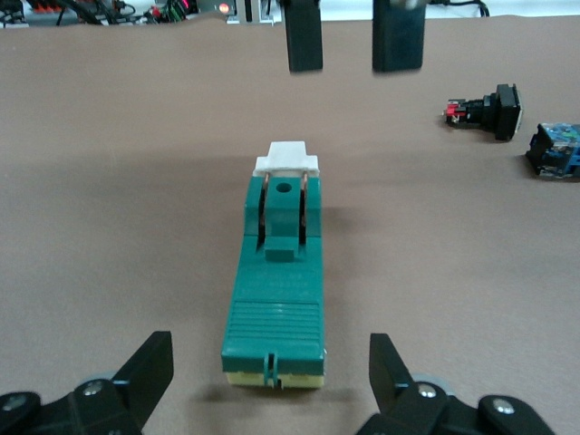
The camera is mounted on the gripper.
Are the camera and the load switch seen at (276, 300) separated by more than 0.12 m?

yes

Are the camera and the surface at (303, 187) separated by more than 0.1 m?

yes

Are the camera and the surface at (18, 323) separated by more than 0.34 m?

no

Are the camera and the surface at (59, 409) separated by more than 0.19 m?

no

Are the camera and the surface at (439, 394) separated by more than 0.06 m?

yes

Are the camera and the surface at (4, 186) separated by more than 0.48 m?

no

